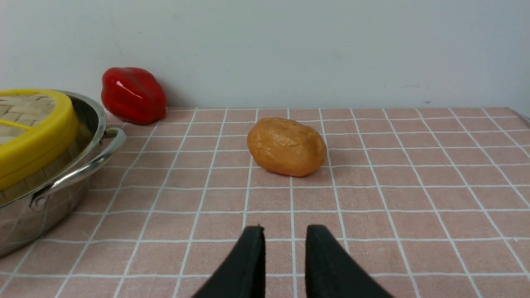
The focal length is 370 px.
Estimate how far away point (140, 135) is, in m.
0.483
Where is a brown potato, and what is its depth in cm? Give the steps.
Pixel: (287, 146)
Edge pixels: (246, 138), (325, 156)
Span in the image = sqrt((325 - 246)**2 + (156 - 138)**2) = 81 px
Real span ~ 8.4 cm
Depth = focal length * real span / span in the image = 370 * 8.4 / 81 = 38.4 cm
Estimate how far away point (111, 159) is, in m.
0.430
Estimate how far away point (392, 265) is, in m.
0.300
